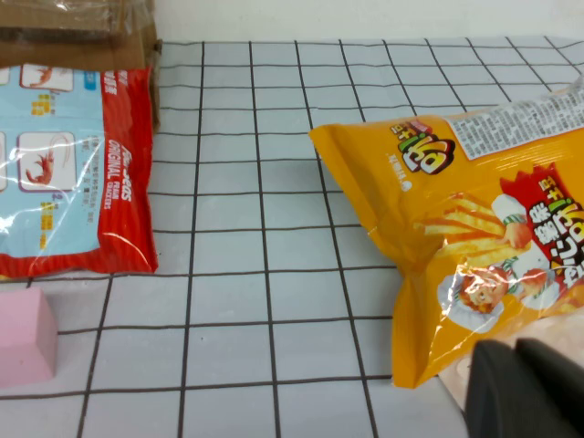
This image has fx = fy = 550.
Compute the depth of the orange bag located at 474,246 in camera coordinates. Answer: About 30 cm.
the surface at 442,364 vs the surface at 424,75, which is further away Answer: The surface at 424,75.
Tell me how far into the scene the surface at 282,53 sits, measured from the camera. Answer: About 58 cm.
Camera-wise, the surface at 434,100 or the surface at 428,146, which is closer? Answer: The surface at 428,146.
